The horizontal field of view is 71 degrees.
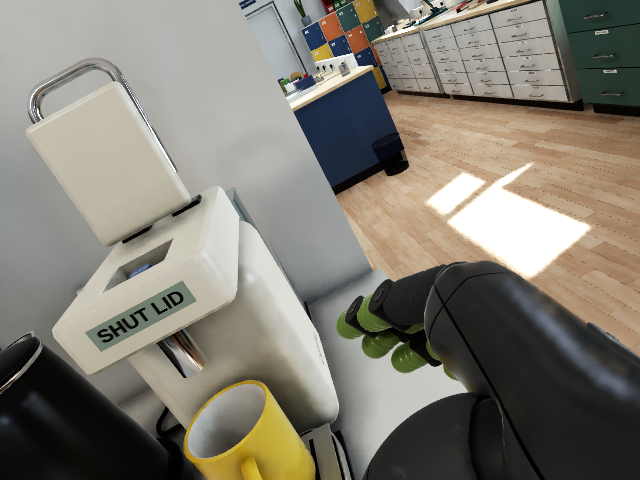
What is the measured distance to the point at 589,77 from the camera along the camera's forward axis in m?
2.838

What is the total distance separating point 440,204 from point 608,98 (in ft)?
3.900

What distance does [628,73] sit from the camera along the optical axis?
2.537m

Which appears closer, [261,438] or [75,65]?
[261,438]

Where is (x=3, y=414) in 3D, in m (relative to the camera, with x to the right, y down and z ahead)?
(-0.256, 0.141, 0.365)

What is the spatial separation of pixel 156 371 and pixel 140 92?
1.155 feet

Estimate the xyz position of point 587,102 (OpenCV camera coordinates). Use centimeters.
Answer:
(176.1, -90.5, 296.9)

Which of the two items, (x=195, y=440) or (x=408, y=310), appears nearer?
(x=408, y=310)

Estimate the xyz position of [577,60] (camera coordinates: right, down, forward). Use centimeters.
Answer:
(163.4, -113.9, 286.2)

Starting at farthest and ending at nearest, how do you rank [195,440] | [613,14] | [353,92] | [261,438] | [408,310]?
[353,92]
[613,14]
[195,440]
[261,438]
[408,310]

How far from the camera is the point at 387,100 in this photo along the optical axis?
22.577 ft

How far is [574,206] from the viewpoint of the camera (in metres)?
2.232

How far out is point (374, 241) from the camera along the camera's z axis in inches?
115.34

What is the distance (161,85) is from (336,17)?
7180mm

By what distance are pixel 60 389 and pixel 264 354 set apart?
0.613 ft

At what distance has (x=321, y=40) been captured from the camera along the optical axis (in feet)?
23.059

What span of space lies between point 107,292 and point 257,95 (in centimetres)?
35.5

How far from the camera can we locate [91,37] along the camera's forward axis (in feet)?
1.746

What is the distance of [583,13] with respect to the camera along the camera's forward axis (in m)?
2.626

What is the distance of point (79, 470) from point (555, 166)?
2857 millimetres

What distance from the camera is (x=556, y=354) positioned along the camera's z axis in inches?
3.42

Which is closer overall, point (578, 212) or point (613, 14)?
point (578, 212)

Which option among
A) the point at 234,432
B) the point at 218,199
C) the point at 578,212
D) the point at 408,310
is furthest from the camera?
the point at 578,212
